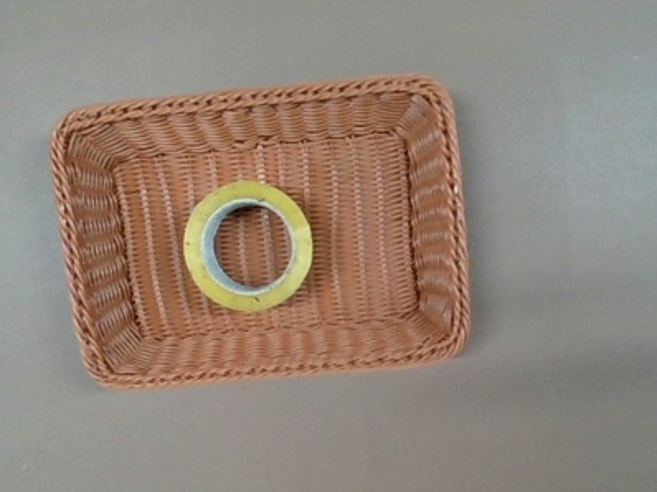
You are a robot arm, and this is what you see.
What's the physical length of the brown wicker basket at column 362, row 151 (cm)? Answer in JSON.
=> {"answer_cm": 34.4}
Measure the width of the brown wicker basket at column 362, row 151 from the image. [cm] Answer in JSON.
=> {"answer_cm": 24.2}
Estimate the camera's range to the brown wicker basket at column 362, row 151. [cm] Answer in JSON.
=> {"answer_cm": 59.2}
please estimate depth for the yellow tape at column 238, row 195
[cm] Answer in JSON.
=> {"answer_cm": 54.6}
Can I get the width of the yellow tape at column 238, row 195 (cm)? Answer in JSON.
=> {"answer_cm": 11.0}
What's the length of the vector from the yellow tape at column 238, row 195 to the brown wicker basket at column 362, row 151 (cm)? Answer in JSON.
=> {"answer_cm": 12.8}
